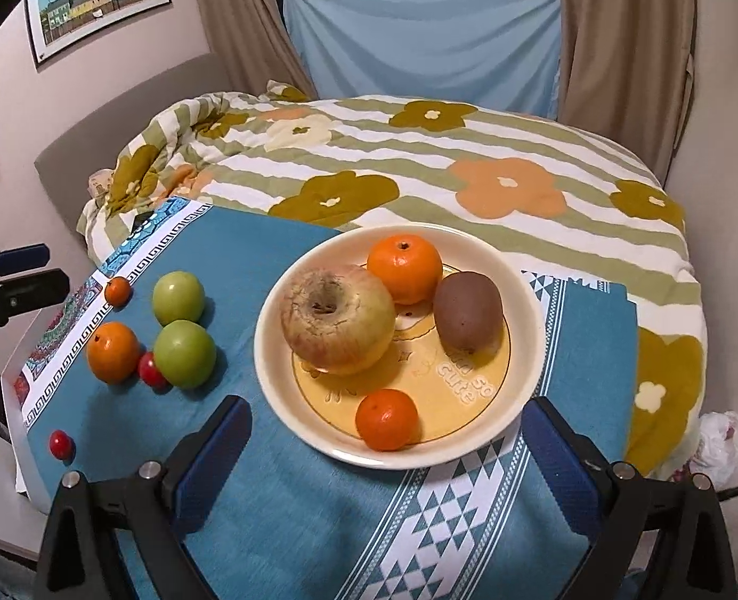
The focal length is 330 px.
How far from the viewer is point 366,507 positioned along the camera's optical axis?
0.559 ft

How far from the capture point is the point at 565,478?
68 millimetres

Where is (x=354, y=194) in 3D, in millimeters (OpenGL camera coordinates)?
(-35, 237, -712)

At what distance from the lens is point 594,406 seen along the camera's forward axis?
178mm

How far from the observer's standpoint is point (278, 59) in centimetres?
134.1

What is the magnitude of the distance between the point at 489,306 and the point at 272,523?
203mm

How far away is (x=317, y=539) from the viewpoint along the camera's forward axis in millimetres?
160

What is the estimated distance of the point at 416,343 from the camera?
0.773ft

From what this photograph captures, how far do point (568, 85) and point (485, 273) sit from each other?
1.23 m

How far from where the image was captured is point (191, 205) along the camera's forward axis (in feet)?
1.48

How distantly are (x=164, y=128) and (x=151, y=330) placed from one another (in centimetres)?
99.8

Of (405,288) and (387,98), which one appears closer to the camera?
(405,288)

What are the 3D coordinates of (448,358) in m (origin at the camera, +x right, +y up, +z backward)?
(0.056, -0.041, -0.223)

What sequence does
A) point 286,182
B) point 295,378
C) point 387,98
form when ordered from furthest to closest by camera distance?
point 387,98
point 286,182
point 295,378

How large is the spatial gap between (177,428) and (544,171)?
0.87 metres

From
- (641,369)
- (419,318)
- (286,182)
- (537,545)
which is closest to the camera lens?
(537,545)

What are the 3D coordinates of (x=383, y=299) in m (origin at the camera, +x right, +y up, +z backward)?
(0.009, 0.000, -0.194)

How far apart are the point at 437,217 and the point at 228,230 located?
0.41 metres

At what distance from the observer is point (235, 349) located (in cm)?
26.0

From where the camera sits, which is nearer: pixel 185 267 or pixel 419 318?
pixel 419 318

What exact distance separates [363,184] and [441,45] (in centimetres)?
96.4

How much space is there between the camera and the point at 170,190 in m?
0.94

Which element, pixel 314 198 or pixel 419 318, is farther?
pixel 314 198
